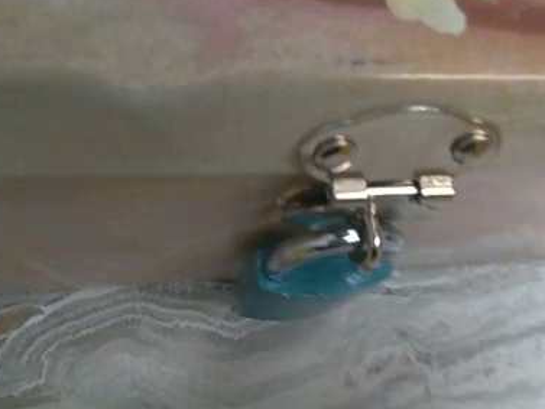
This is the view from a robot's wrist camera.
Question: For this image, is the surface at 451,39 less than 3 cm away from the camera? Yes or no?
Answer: no

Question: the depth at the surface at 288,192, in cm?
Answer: 7.9 cm

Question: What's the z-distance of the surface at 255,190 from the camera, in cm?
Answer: 7.9 cm

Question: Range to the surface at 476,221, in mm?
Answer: 105 mm

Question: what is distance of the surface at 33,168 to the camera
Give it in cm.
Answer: 6.4 cm

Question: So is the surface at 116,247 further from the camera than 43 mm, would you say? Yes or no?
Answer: yes

